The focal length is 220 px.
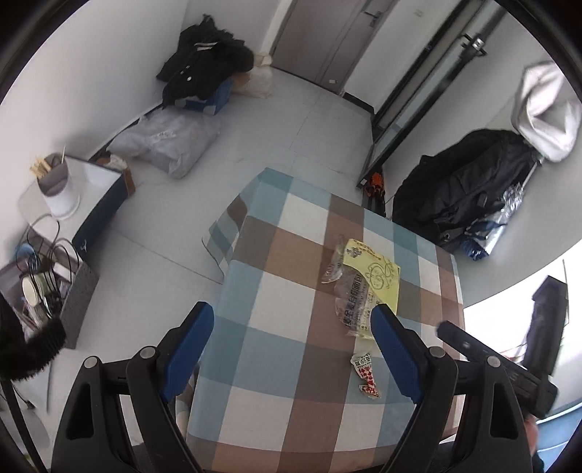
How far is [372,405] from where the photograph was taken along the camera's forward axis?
0.211 meters

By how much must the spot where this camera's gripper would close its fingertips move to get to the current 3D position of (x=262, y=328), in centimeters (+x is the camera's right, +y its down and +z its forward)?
(-2.7, 4.6, 8.5)

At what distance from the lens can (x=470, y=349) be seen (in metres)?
0.131

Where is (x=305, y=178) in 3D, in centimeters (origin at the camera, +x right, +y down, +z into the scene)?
(7.1, -32.9, 101.7)

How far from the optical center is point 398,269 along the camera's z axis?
31.3 cm

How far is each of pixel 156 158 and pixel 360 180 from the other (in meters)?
0.943

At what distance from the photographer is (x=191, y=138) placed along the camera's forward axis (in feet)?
2.392

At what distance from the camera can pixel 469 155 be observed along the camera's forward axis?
40.0 cm

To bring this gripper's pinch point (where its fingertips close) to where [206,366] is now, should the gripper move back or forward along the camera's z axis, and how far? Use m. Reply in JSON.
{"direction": "forward", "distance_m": 0.047}

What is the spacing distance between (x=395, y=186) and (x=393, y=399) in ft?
3.205

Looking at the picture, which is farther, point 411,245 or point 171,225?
point 171,225

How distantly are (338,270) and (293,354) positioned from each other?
0.387 ft

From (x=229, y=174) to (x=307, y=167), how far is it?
1.325 feet

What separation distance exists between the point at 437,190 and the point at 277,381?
522 millimetres

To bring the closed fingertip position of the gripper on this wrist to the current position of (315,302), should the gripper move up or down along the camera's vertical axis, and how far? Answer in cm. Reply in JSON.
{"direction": "down", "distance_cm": 2.7}

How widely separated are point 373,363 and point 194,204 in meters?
0.733

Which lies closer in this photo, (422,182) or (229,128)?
(422,182)

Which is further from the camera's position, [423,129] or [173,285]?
[423,129]

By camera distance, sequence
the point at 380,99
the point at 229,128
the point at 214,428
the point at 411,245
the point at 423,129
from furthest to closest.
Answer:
the point at 380,99 → the point at 229,128 → the point at 423,129 → the point at 411,245 → the point at 214,428

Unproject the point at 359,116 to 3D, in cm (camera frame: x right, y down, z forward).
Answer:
(65.6, -122.6, 176.5)

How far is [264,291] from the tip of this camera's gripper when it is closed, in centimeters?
10.9

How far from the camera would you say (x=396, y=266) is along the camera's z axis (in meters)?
0.313

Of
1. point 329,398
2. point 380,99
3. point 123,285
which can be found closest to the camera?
point 329,398

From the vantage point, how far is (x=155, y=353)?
2.60 inches

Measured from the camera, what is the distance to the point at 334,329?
24.3 cm

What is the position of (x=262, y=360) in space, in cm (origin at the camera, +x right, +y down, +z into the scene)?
(-2.7, 11.0, 20.0)

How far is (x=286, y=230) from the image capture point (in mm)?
282
